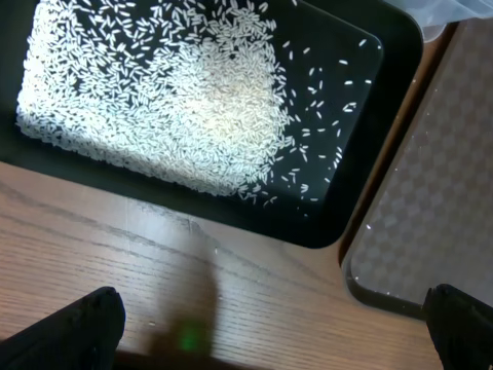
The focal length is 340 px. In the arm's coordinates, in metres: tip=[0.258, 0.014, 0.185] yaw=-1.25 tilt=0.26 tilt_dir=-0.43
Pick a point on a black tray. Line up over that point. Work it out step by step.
Black tray: at (367, 19)
Where the gripper would land: (230, 166)
Offset right in the image: about 0.104 m
Offset up in the image: about 0.114 m
Image right, in the arm's axes = (cos(yaw), sin(yaw)) = (cos(-1.25), sin(-1.25)) = (0.315, -0.949)
Image up, in the arm's axes = (-sin(yaw), cos(yaw)) = (0.949, 0.315)
Move = offset right * image right + offset up * image up = 0.104 * (0.315, -0.949) + 0.114 * (0.949, 0.315) = (0.141, -0.063) m
New position = tip + move = (0.258, 0.014) + (0.141, -0.063) = (0.399, -0.049) m
Distance to move = sqrt(0.141^2 + (-0.063)^2) = 0.154 m
Already lined up (within 0.02 m)? 0.154 >= 0.02, so no
